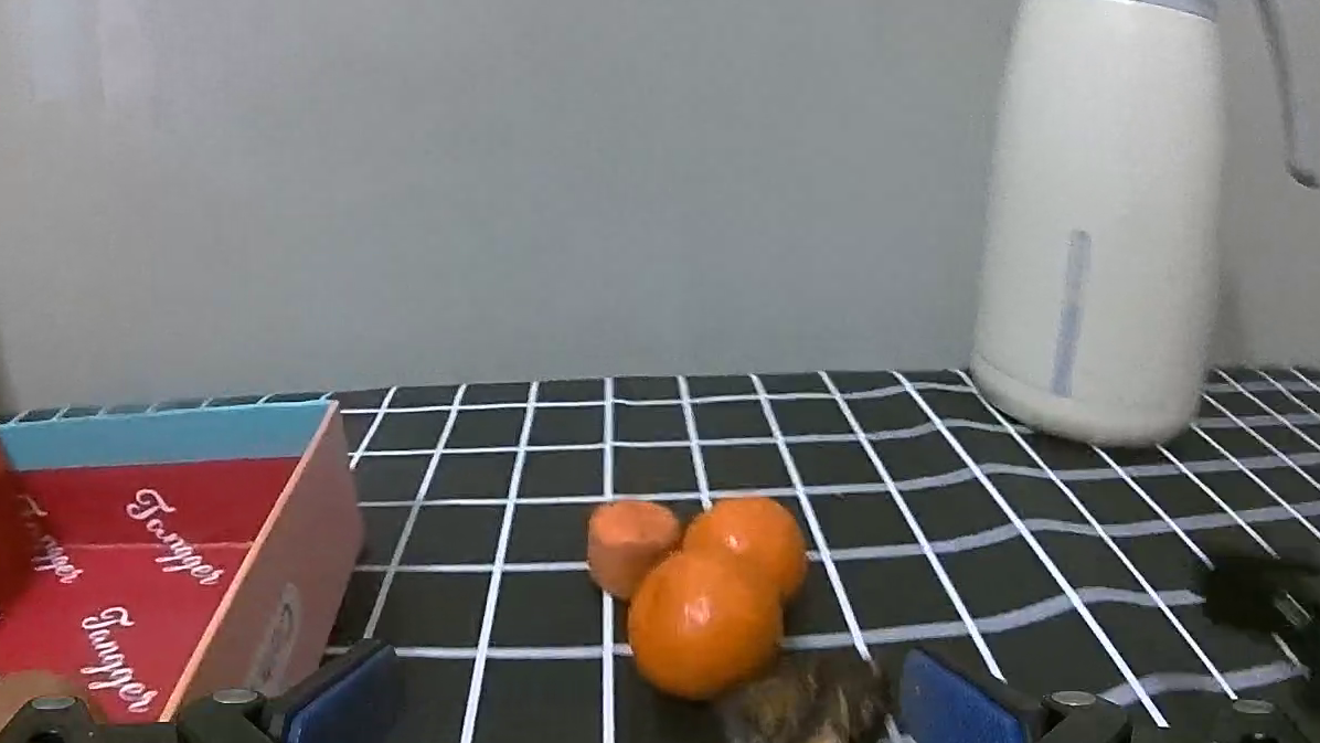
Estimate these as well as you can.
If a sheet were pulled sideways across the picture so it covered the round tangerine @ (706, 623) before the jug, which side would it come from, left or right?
Left.

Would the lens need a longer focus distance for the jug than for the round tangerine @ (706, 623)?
Yes.

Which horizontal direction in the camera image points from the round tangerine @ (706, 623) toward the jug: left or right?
Right.

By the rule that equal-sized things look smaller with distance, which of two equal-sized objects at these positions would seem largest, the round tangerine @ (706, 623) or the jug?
The round tangerine.

